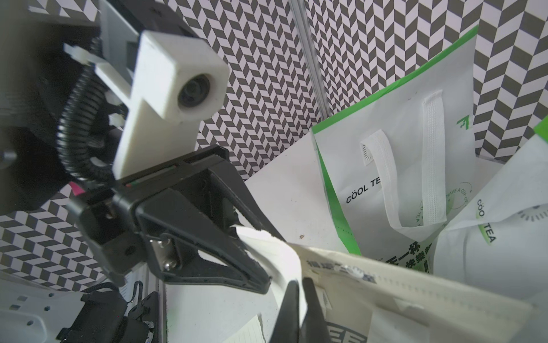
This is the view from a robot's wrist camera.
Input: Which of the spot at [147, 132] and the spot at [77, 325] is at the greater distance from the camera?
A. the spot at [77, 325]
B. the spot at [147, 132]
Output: A
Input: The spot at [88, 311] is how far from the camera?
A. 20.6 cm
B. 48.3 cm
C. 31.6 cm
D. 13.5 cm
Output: C
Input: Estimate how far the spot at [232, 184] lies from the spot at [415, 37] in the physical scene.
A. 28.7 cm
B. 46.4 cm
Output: B
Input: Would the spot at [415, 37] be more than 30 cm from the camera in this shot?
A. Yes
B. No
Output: A
